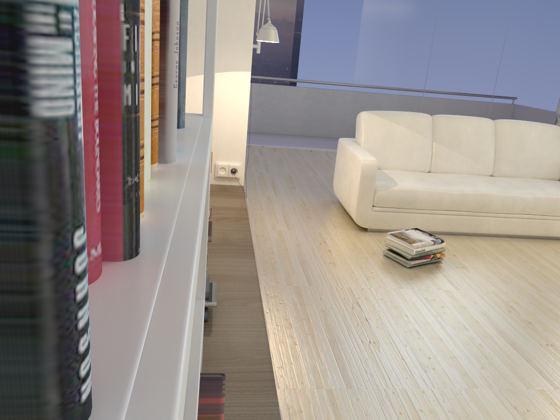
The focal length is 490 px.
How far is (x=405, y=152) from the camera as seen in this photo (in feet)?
13.8

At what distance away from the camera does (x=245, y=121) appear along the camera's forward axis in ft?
13.0

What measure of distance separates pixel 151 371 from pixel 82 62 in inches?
6.8

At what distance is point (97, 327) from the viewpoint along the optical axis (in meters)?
0.27

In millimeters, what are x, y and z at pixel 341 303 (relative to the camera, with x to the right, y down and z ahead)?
(327, 499, 2655)

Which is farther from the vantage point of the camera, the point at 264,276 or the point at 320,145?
the point at 320,145

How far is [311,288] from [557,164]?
2.92 m

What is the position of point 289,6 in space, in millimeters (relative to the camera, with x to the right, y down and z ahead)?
(250, -5213, 12654)

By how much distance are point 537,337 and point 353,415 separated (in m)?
1.23

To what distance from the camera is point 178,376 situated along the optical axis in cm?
24

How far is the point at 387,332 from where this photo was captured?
7.90 ft

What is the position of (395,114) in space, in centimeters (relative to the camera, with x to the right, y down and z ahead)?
(98, -82, 422)

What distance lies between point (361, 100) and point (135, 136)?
6575 mm

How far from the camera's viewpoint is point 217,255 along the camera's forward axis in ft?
8.88

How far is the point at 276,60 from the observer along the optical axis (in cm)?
1284

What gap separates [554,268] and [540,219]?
0.63 metres

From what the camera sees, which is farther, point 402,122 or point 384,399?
point 402,122

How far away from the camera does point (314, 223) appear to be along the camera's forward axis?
3.87m

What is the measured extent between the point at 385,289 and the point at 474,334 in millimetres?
564

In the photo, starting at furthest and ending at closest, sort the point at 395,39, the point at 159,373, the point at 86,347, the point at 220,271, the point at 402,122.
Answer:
1. the point at 395,39
2. the point at 402,122
3. the point at 220,271
4. the point at 159,373
5. the point at 86,347

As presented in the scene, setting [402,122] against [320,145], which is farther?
[320,145]

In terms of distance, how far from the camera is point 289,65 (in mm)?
13218

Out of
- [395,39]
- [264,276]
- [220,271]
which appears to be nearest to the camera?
[220,271]
